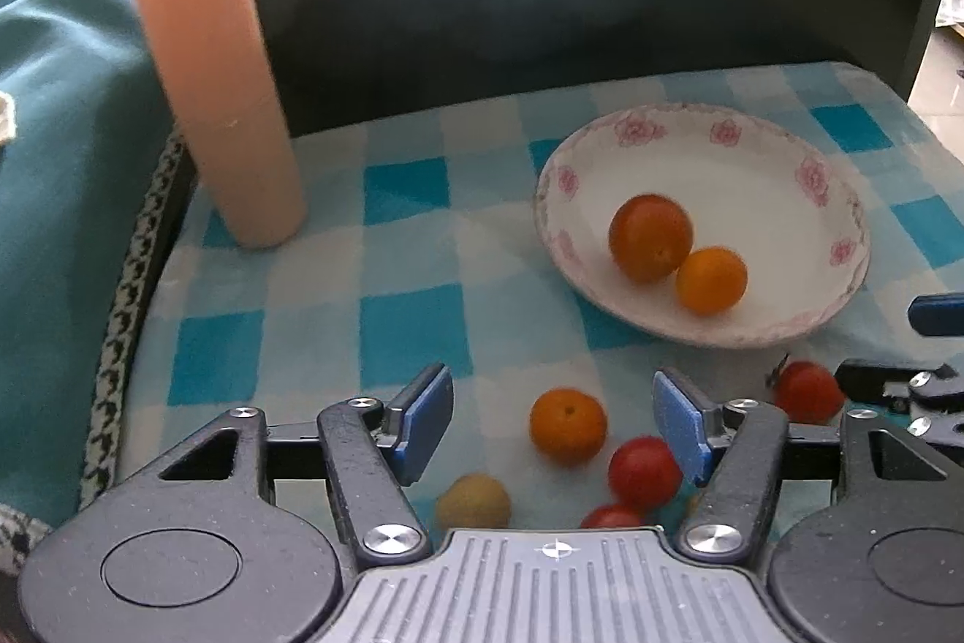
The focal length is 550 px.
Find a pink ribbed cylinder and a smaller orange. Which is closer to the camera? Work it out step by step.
Pink ribbed cylinder: pixel (222, 87), depth ≈ 21.5 cm
Smaller orange: pixel (712, 281), depth ≈ 23.7 cm
Depths: 21.5 < 23.7
Closer to the camera: pink ribbed cylinder
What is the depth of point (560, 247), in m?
0.256
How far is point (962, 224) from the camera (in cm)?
29.7
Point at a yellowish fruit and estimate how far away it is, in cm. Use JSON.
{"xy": [474, 500], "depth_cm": 18.0}
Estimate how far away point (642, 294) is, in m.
0.258
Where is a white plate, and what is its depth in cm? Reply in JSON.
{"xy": [814, 167], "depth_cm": 29.5}
